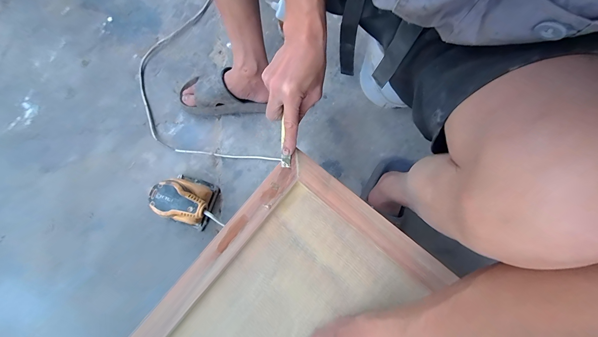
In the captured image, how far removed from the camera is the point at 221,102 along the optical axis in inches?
24.12

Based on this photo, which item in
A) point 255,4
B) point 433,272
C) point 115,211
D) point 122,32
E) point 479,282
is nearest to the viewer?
point 479,282

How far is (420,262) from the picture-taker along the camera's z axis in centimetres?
35.6

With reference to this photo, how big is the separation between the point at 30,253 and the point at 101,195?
0.214m

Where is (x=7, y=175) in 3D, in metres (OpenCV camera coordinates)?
(-0.736, 0.018, 0.646)

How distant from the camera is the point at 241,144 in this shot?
646 millimetres

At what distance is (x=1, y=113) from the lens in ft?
2.210

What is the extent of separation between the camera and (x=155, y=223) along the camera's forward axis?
2.013ft

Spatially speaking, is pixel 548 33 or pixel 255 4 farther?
pixel 255 4

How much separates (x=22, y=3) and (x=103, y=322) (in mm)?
927

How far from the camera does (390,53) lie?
1.309 feet

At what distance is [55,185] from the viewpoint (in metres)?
0.632

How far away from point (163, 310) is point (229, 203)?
289 mm

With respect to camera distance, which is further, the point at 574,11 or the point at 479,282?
the point at 479,282

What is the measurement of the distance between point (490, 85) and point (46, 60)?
1.015 meters

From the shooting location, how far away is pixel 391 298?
0.343 meters

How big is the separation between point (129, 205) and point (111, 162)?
12.1cm

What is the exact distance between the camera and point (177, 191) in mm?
510

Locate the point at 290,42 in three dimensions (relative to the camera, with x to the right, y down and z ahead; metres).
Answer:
(-0.012, -0.173, 0.353)

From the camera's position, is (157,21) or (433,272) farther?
(157,21)

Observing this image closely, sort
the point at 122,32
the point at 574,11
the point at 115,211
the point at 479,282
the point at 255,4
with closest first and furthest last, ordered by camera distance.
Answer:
1. the point at 574,11
2. the point at 479,282
3. the point at 255,4
4. the point at 115,211
5. the point at 122,32

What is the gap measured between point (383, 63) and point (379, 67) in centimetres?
1.1

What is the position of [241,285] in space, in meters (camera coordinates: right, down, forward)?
(-0.080, 0.163, 0.358)
